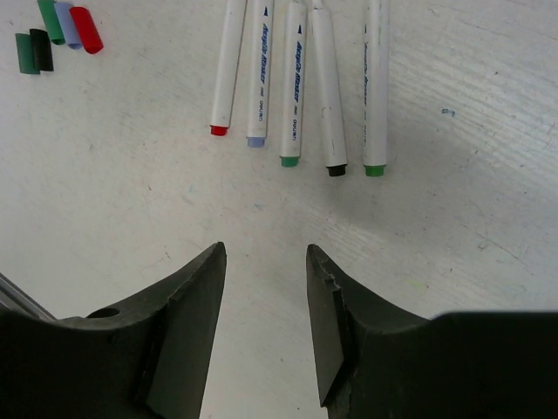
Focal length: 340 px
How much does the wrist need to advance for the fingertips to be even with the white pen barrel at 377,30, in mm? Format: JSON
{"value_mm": 105}
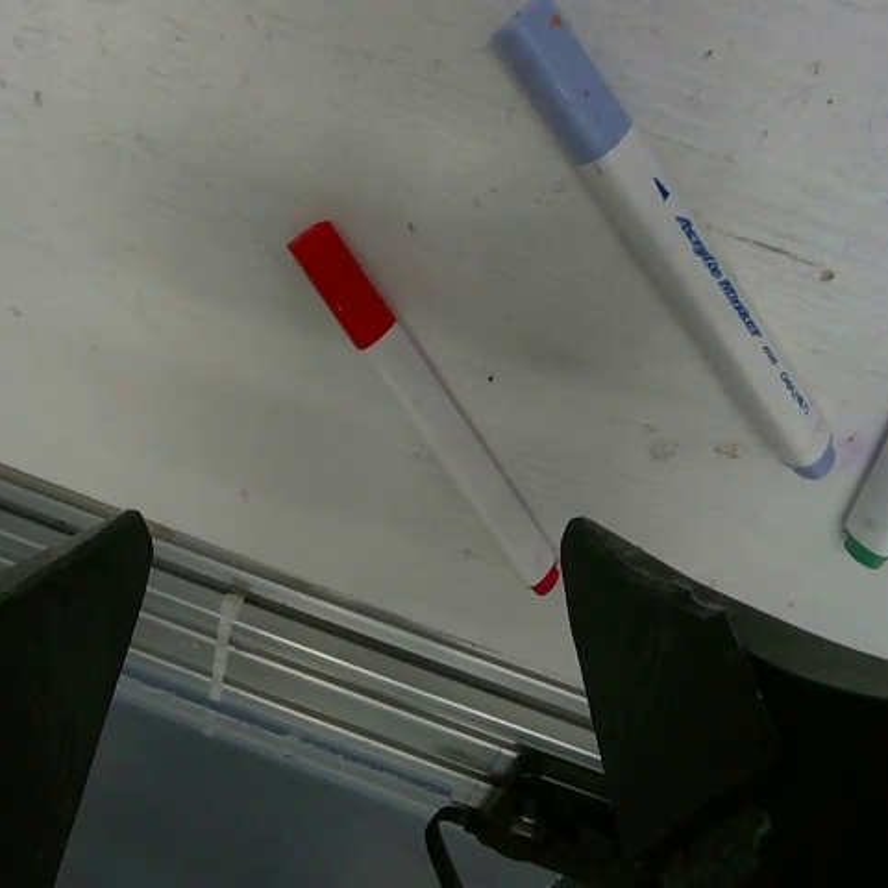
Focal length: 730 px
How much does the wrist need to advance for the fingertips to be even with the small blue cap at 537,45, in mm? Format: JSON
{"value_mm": 63}
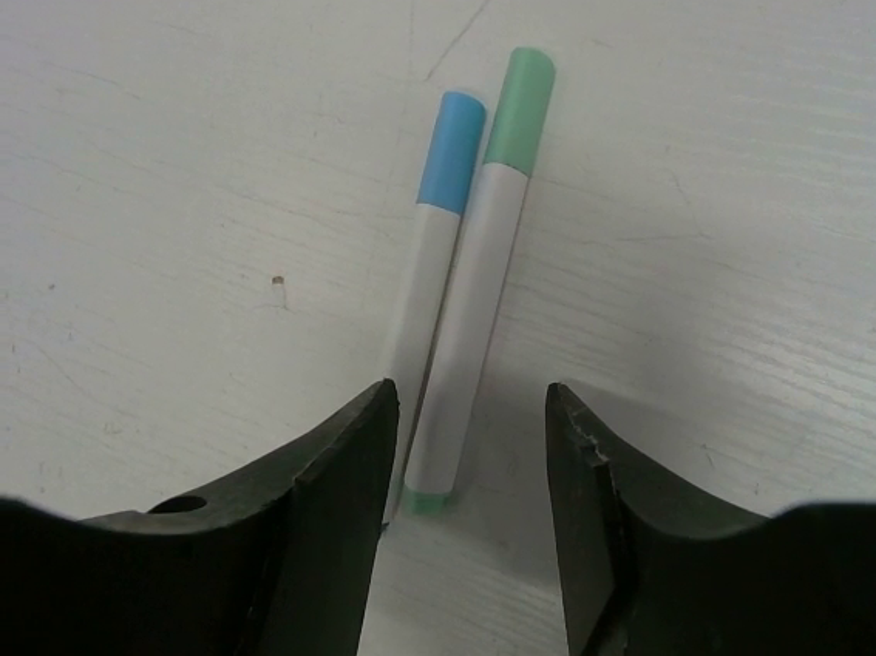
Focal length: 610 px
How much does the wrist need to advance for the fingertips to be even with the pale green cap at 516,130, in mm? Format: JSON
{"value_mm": 57}
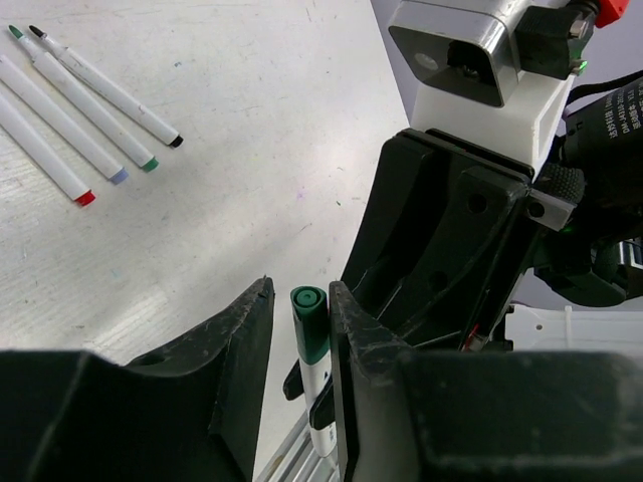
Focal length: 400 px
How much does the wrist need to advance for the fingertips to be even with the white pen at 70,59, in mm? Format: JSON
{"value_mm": 169}
